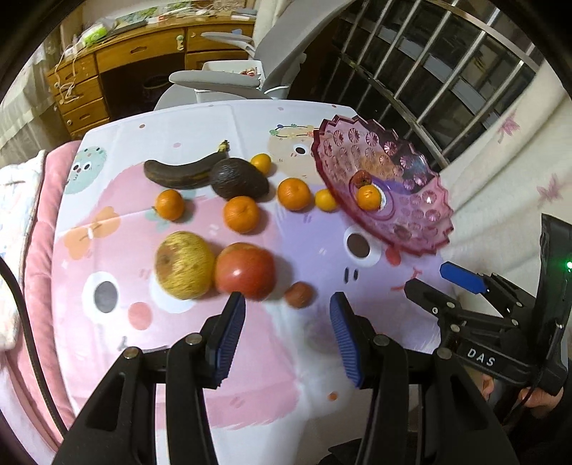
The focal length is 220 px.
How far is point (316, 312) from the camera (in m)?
0.26
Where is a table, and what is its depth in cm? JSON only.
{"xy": [250, 118], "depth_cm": 38.2}
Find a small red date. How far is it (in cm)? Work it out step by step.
Position in the image: (299, 294)
Opposite edges: (289, 305), (311, 285)
Apparent size = √((311 − 289)² + (305 − 285)²) = 30 px
Physical size ≈ 3.3 cm
Distance from the camera = focal length × physical size ÷ apparent size = 220 × 3.3 ÷ 30 = 24.2 cm
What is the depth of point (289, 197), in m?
0.29
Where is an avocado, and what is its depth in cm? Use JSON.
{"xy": [238, 179], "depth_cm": 26.3}
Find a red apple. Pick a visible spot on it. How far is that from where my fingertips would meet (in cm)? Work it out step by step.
Where the fingertips would meet: pixel (284, 300), depth ≈ 13.1 cm
Red apple: pixel (245, 274), depth ≈ 20.0 cm
Ahead = object depth − fingertip depth = 20.0 − 13.1 = 6.9 cm
Right of the fingertips ≈ -3.6 cm
Down from the fingertips ≈ -0.5 cm
Straight-line distance = √(ahead² + right² + down²) = √(6.9² + (-3.6)² + (-0.5)²) = 7.8 cm
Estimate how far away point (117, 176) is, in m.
0.27
